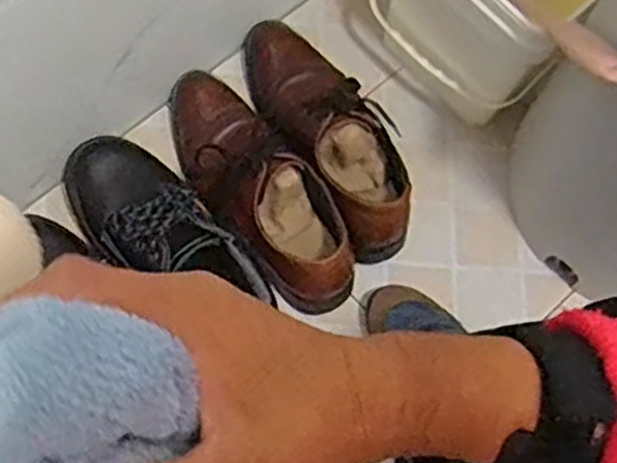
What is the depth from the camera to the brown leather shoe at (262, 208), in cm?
79.3
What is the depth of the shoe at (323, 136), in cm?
82.3
